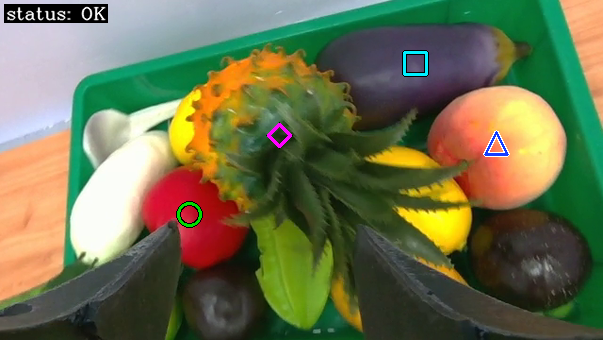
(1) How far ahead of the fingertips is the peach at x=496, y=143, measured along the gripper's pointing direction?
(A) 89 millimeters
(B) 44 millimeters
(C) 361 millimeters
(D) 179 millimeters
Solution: (A)
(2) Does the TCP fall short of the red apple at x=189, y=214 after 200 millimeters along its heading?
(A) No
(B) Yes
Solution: (A)
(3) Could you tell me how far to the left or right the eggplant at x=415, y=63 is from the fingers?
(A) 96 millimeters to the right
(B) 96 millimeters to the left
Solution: (A)
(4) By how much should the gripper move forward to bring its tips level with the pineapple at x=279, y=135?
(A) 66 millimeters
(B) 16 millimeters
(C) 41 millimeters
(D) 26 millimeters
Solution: (A)
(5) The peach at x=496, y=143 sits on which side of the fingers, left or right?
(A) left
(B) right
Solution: (B)
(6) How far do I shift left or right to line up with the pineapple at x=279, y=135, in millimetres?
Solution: 5 millimeters to the right
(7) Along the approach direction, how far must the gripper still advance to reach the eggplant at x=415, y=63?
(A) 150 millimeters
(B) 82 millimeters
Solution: (A)
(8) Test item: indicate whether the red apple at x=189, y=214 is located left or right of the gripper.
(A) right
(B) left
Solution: (B)
